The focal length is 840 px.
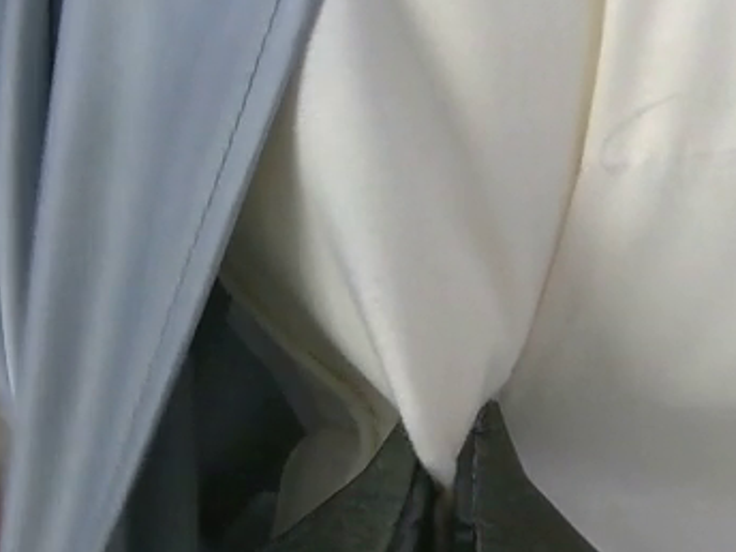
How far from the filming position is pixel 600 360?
0.658ft

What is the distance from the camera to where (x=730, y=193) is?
0.188 meters

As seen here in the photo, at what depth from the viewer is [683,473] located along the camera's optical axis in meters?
0.204

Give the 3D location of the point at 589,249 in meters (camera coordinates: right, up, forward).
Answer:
(0.053, 0.006, 0.196)

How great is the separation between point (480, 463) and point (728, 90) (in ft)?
0.405

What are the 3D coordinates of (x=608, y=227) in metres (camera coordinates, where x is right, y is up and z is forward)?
(0.057, 0.011, 0.194)

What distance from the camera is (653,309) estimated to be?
0.640 feet

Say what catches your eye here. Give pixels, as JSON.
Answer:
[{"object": "grey pillowcase", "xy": [150, 129]}]

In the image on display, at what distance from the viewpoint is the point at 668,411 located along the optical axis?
201 millimetres

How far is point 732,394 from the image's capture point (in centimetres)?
19.6

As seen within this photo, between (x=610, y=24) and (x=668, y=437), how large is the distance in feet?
0.332

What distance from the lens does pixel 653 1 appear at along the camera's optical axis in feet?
0.614

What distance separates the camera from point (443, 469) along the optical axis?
10.8 cm

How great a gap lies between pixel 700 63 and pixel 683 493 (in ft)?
0.348
